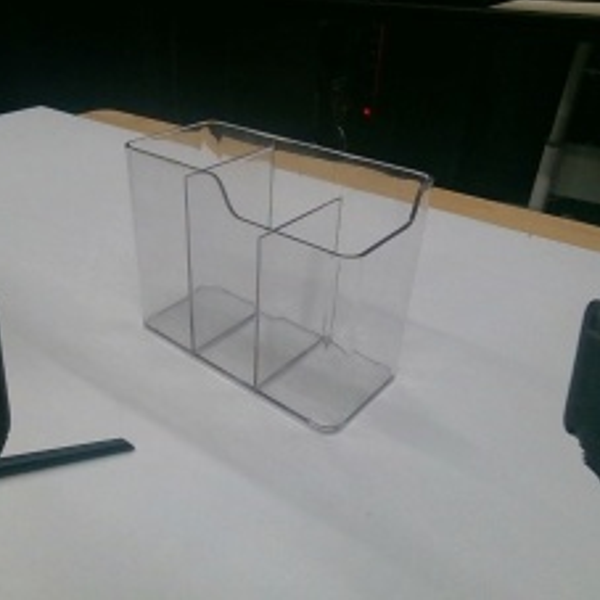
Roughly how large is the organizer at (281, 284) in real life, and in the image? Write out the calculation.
Physical size ≈ 13.2 cm
Edges: (136, 242), (405, 310)
Size in pixels = sqrt((405 - 136)^2 + (310 - 242)^2) = 277 px
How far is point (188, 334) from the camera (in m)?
0.288
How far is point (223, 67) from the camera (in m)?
1.657
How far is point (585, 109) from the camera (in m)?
1.637
